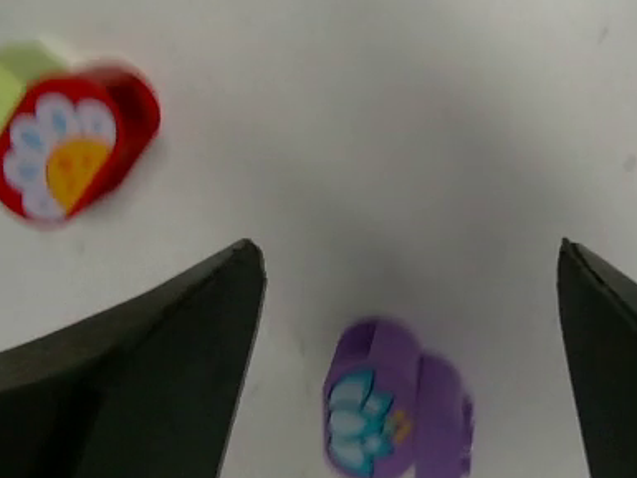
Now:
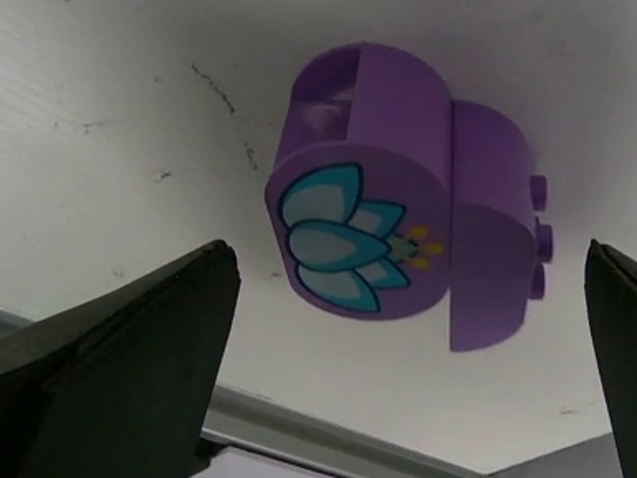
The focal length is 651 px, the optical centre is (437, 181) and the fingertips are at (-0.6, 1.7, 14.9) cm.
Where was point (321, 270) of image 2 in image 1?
[344, 439]
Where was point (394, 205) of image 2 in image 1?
[389, 394]
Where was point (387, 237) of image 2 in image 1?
[384, 415]
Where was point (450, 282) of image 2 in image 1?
[415, 454]
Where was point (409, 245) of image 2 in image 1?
[394, 421]
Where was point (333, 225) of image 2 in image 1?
[355, 409]
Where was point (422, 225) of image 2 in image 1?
[402, 409]
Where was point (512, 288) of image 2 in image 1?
[451, 461]
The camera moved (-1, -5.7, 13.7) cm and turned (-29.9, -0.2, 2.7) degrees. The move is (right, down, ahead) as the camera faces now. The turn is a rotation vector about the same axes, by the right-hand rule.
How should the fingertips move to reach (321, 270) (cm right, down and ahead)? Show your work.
Same point in image 1: (344, 439)
Lens distortion: small
Without the rotation = (344, 439) rotated by (29.9, 0.2, -2.7) degrees = (356, 90)
Shift in y = 90 - 270 = -180 px
Pixels from centre = 90 - 181 = -91 px
Depth = (focal length * move down - pixels from centre * move ahead) / shift = (651 * (-5.7) - (-91) * 13.7) / (-180) = (-3710.7 - (-1246.7)) / (-180) = -2464 / (-180) = 13.7 cm
Right of the camera = (x - centre x) * depth / focal length = (321 - 437) * 13.7 / 651 = -2.4 cm
Down from the camera = (y - centre y) * depth / focal length = (270 - 181) * 13.7 / 651 = 1.9 cm
Offset = (right, down, depth) - fingertips = (-2.4, 1.9, 13.7) - (-0.6, 1.7, 14.9) = (-1.8, 0.2, -1.2) cm
If I closed now, would that point be between the fingertips? yes
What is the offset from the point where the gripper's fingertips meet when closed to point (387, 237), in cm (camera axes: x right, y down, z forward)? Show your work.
Same point in image 1: (384, 415)
Lens distortion: small
Without the rotation = (384, 415) rotated by (29.9, 0.2, -2.7) degrees = (391, 67)
Shift in y = 67 - 237 = -170 px
Pixels from centre = 67 - 181 = -114 px
Depth = (focal length * move down - pixels from centre * move ahead) / shift = (651 * (-5.7) - (-114) * 13.7) / (-170) = (-3710.7 - (-1561.8)) / (-170) = -2148.9 / (-170) = 12.6 cm
Right of the camera = (x - centre x) * depth / focal length = (387 - 437) * 12.6 / 651 = -1.0 cm
Down from the camera = (y - centre y) * depth / focal length = (237 - 181) * 12.6 / 651 = 1.1 cm
Offset = (right, down, depth) - fingertips = (-1.0, 1.1, 12.6) - (-0.6, 1.7, 14.9) = (-0.4, -0.6, -2.3) cm
If I closed now, would that point be between the fingertips? no
